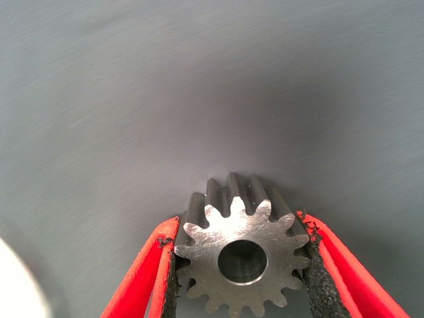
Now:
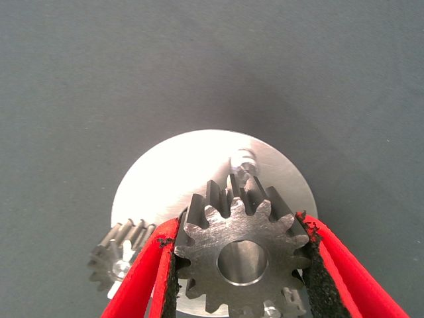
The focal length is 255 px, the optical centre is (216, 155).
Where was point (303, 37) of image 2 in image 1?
out of view
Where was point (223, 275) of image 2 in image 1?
moved
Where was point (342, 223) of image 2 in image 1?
[73, 278]
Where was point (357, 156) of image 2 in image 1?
[31, 176]
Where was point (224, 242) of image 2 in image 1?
moved
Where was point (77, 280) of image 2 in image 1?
out of view
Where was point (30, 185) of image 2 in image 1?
out of view
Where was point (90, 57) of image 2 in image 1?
out of view
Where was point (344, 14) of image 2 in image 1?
out of view
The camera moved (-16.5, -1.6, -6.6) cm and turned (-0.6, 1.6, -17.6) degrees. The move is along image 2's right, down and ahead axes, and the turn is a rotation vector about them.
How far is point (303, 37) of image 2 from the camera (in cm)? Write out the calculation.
Same point in image 1: out of view, so can't triangulate
Depth ≈ 14.6 cm
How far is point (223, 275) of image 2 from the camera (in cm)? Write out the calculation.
Same point in image 1: it moved, so can't triangulate
Depth ≈ 7.8 cm
